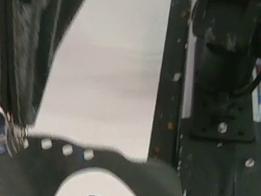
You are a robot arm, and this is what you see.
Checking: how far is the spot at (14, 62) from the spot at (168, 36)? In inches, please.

22.5

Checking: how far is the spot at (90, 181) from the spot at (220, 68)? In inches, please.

8.2

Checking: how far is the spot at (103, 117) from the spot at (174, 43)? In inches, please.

7.1

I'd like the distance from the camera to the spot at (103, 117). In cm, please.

56.3

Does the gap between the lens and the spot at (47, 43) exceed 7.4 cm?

yes

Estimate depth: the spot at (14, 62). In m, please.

0.128

